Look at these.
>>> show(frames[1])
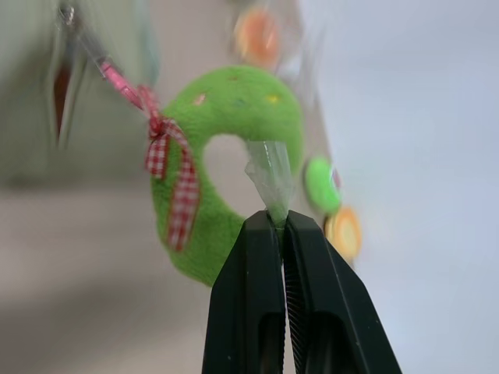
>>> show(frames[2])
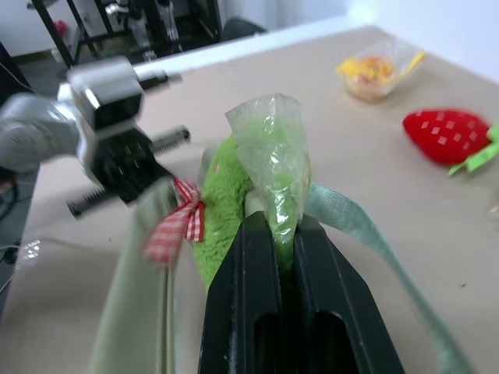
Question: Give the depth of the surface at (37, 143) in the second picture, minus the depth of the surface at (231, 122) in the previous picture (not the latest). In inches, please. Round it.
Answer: 6 in.

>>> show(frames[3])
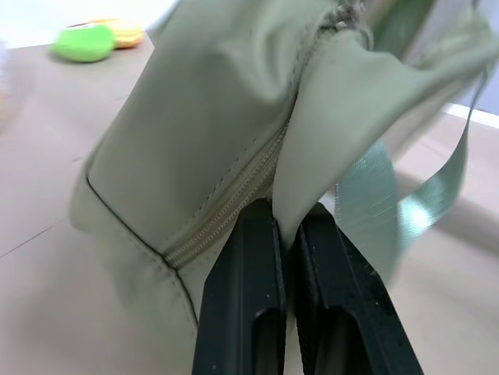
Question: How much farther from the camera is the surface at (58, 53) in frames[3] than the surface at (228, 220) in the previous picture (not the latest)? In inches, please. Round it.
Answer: 14 in.

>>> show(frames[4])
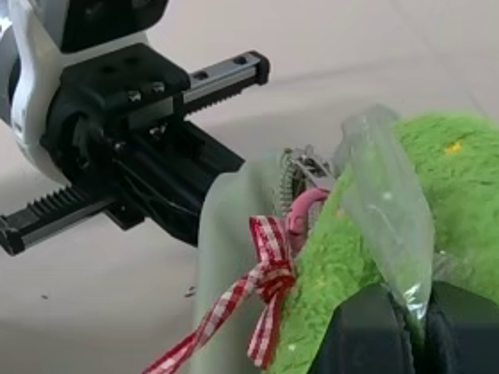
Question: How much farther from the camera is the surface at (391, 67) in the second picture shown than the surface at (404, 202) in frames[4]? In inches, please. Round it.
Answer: 15 in.

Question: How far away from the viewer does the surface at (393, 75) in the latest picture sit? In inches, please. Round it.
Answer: 18 in.

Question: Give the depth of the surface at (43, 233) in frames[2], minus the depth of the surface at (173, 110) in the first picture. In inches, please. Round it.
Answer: 10 in.

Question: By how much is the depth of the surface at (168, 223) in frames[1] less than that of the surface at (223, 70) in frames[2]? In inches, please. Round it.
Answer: 22 in.

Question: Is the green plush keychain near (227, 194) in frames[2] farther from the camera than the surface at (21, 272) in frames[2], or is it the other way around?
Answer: The surface at (21, 272) in frames[2].

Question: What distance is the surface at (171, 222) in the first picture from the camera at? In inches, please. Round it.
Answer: 5 in.

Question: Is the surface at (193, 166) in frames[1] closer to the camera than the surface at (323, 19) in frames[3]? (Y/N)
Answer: N.

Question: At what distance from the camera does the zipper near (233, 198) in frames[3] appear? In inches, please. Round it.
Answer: 4 in.

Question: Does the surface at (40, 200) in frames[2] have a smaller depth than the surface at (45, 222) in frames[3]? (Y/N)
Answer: N.

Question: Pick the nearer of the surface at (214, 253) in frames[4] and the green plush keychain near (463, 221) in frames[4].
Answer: The green plush keychain near (463, 221) in frames[4].

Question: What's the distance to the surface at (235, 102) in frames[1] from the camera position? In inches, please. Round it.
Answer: 5 in.

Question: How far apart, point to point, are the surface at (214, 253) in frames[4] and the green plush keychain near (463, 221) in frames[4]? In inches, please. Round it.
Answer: 3 in.

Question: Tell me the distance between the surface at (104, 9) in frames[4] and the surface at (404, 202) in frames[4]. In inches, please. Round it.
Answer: 6 in.

